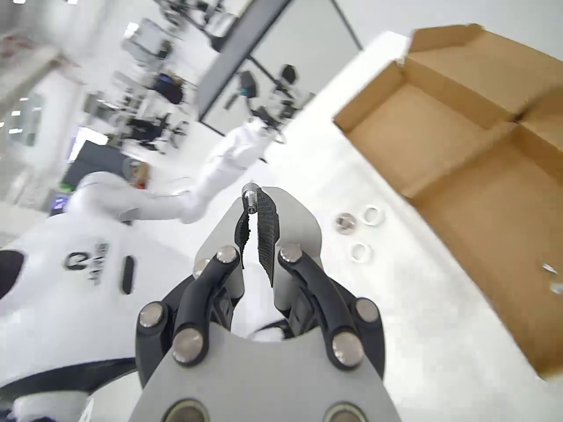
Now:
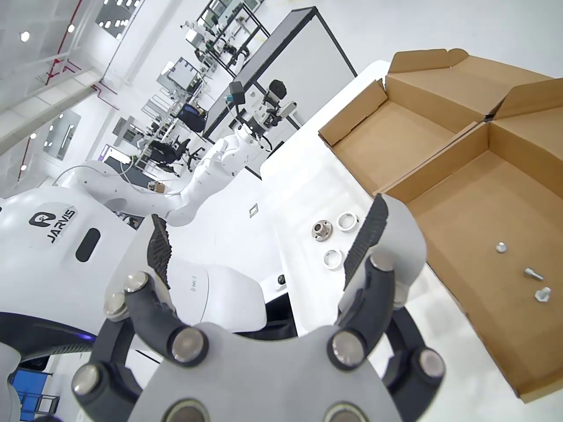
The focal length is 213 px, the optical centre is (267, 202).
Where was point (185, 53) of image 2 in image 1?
[148, 12]
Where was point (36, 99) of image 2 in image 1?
out of view
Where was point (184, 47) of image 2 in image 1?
[147, 6]
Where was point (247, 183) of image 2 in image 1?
hidden
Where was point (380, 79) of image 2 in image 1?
[396, 59]
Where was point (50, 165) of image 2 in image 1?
[23, 155]
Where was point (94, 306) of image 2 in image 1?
hidden
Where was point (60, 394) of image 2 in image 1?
hidden
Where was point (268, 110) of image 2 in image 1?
[283, 102]
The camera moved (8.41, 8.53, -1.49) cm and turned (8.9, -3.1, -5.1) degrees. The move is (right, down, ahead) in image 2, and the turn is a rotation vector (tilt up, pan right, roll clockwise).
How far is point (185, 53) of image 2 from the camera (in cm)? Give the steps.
In image 1: (148, 12)
Lens distortion: too large to triangulate
Depth ≈ 487.0 cm
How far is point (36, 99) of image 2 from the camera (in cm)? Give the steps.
In image 1: out of view, so can't triangulate
Depth ≈ 416.3 cm
